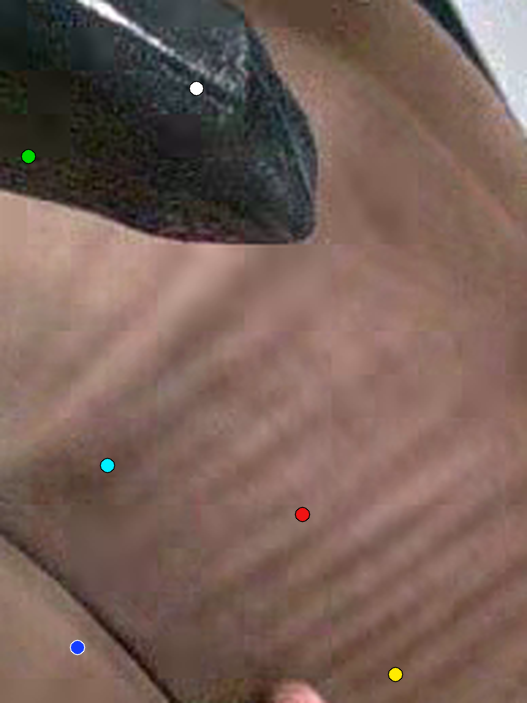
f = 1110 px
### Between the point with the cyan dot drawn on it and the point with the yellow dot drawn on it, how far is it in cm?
The point with the cyan dot drawn on it lies at a distance from the point with the yellow dot drawn on it of about 23.1 cm.

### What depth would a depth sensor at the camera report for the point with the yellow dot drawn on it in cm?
The z-distance from the camera to the point with the yellow dot drawn on it is 69.0 cm.

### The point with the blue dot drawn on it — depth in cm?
The distance from the camera to the point with the blue dot drawn on it is 68.3 cm.

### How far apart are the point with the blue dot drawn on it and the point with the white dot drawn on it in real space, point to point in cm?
Straight-line distance, the point with the blue dot drawn on it to the point with the white dot drawn on it: 64.8 cm.

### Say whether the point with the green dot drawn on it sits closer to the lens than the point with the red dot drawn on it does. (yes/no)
Yes.

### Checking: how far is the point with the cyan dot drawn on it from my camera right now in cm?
The z-distance from the camera to the point with the cyan dot drawn on it is 63.1 cm.

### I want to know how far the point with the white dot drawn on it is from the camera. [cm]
The point with the white dot drawn on it appears at a camera distance of 7.7 cm.

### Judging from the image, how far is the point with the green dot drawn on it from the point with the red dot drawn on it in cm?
The actual distance between the point with the green dot drawn on it and the point with the red dot drawn on it is close to 57.6 cm.

